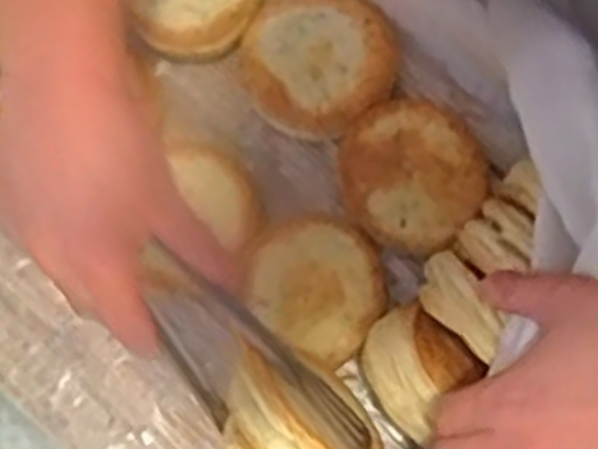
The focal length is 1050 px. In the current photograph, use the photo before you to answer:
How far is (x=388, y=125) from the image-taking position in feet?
2.206

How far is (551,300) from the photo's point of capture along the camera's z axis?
1.661 ft

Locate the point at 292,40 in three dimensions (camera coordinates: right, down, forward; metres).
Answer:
(-0.003, -0.121, 0.693)

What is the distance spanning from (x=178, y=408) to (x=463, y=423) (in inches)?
9.09

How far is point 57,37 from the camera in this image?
0.485 metres

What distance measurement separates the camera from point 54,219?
517mm

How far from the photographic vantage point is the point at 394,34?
0.683 meters

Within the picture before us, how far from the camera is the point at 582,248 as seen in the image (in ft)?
1.705

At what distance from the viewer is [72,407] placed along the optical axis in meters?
0.686

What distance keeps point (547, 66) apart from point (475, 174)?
0.138 metres

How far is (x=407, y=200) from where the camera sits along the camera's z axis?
665 mm

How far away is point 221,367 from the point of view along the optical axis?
0.703 m

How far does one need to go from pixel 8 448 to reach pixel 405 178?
30.7 centimetres

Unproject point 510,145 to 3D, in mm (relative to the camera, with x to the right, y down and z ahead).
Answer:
(141, -53, 688)

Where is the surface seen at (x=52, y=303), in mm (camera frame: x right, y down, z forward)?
(-160, 52, 707)
